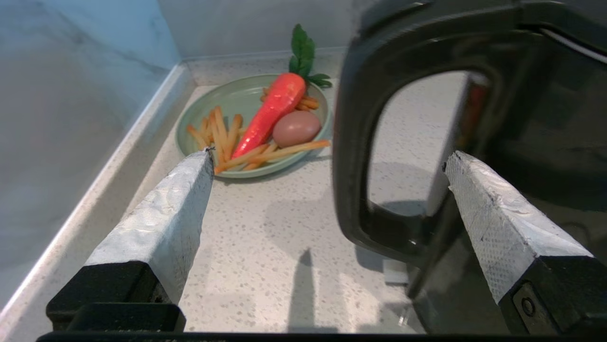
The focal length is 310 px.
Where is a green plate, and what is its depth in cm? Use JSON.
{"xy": [237, 101], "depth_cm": 45.0}
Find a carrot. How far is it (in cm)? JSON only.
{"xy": [272, 111], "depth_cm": 38.4}
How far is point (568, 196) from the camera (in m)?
0.117
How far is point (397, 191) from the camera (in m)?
0.325
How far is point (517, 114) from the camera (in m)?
0.117
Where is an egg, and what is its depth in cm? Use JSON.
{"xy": [296, 128], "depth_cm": 35.5}
